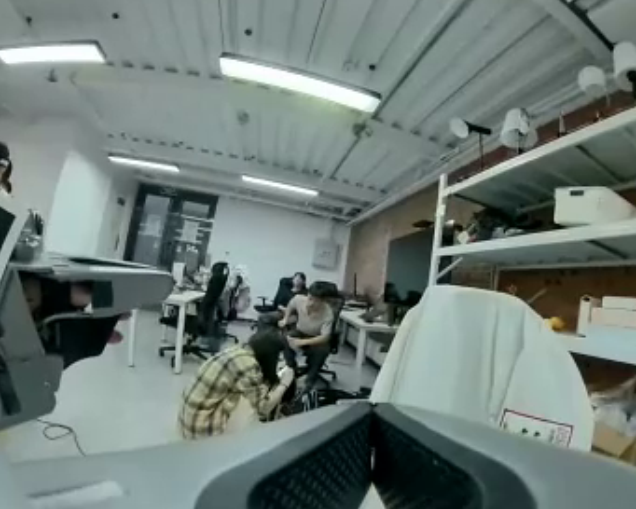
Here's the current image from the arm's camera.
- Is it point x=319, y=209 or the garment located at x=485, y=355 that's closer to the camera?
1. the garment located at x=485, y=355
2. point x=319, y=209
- 1
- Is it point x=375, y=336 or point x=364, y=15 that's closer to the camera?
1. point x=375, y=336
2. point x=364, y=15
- 2
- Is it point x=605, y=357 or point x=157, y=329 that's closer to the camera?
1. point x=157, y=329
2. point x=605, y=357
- 2
